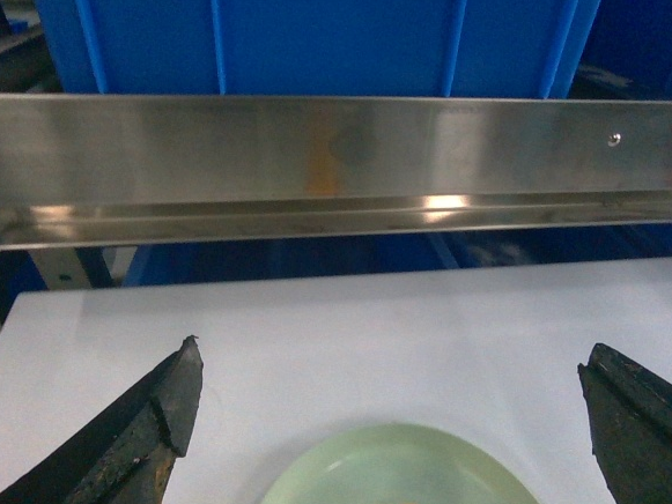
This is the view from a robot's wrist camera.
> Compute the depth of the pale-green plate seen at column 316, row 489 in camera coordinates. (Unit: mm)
276 millimeters
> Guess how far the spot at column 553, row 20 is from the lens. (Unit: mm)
280 millimeters
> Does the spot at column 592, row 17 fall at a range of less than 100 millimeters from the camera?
nope
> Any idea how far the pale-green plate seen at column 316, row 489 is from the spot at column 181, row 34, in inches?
10.7 inches
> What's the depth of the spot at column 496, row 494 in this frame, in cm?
27.9 centimeters
